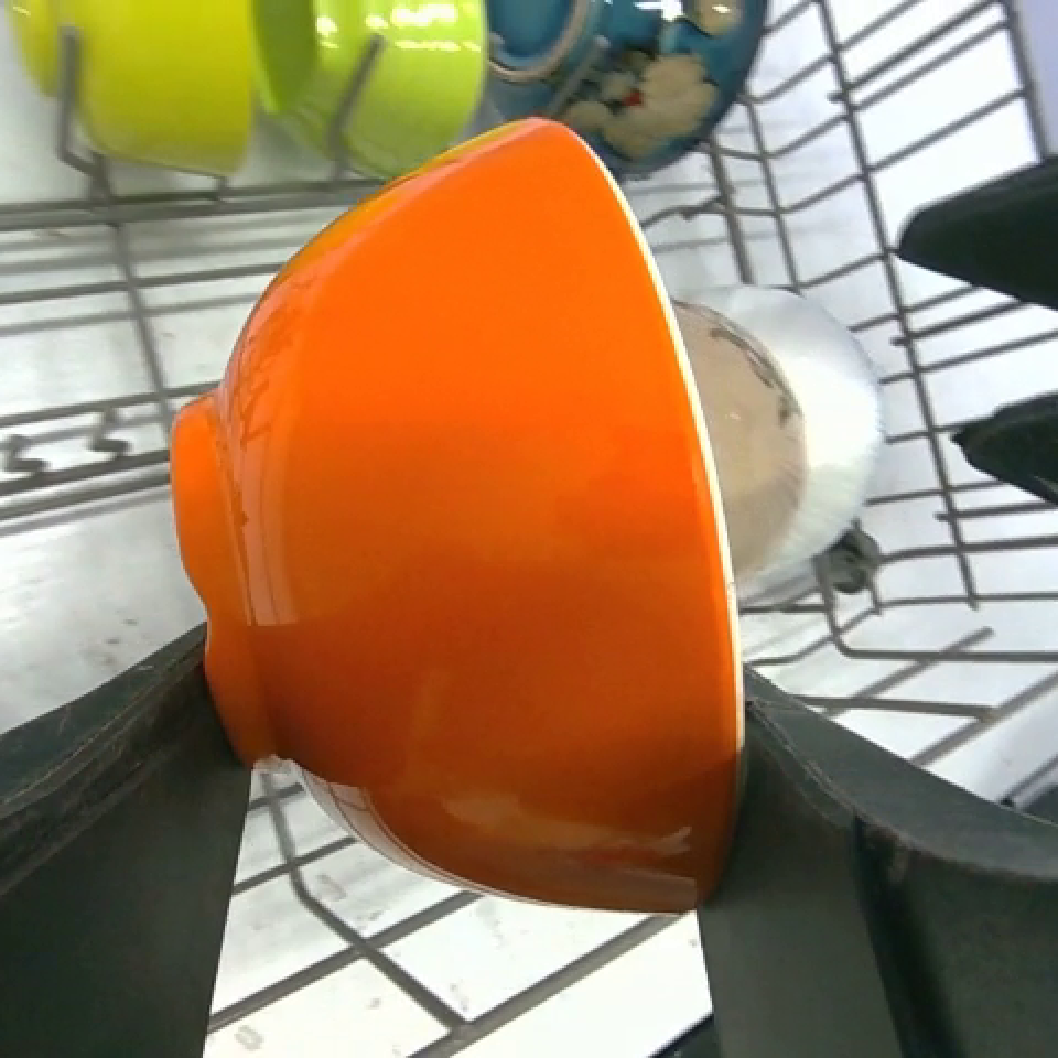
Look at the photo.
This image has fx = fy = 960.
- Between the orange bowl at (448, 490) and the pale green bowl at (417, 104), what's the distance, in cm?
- 25 cm
